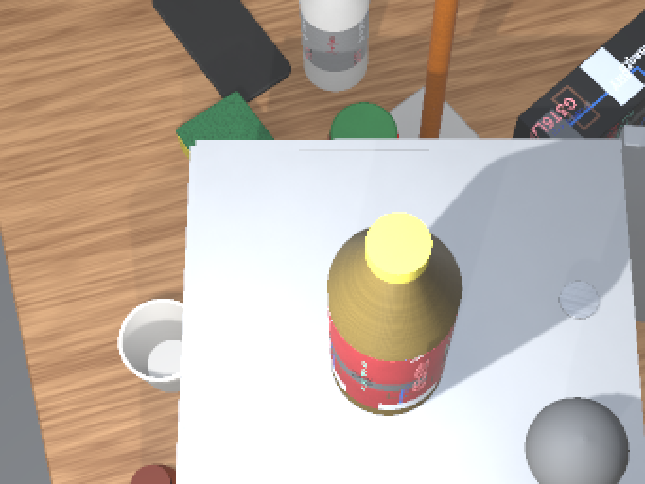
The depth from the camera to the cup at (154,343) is 120 cm.
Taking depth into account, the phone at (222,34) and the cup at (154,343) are 30 cm apart.
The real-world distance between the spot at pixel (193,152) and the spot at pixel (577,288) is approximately 25 cm.
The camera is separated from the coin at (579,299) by 83 cm.
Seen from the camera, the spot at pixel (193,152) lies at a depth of 87 cm.
